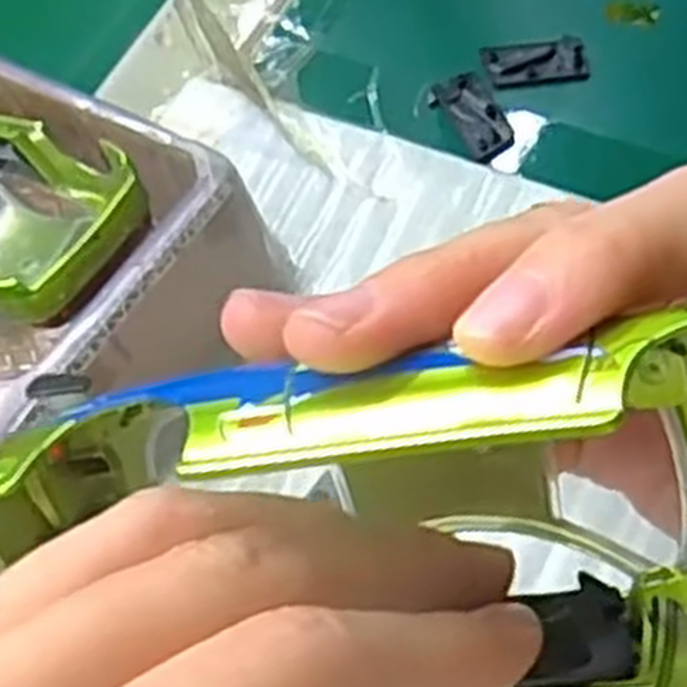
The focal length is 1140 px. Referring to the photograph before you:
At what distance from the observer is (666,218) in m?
0.135

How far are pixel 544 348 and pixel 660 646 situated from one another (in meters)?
0.051

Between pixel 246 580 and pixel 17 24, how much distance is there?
2.067 feet

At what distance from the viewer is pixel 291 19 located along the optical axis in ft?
1.287

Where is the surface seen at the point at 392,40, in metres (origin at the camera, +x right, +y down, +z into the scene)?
(0.017, -0.103, 0.384)

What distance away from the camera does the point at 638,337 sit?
12.6 cm

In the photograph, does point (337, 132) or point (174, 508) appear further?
point (337, 132)

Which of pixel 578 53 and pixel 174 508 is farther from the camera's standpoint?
pixel 578 53

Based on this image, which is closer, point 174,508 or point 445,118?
point 174,508

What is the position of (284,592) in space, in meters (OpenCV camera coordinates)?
(-0.007, 0.029, 0.135)

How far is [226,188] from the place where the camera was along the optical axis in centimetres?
29.7

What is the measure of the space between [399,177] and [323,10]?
0.081m

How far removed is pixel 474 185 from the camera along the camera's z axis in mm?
344

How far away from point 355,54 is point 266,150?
0.163 feet

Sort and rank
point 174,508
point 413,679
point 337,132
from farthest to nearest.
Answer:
point 337,132 → point 174,508 → point 413,679

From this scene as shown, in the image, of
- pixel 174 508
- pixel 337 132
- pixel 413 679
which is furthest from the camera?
pixel 337 132

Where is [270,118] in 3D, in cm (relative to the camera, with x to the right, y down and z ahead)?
(-2.3, -7.3, 36.7)

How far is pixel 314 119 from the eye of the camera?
14.46 inches

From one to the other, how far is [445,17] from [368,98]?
0.146 ft

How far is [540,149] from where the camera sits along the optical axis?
0.348 metres

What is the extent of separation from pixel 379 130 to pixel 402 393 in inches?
9.44

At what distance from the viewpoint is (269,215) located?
1.154 feet

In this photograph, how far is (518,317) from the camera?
129 millimetres
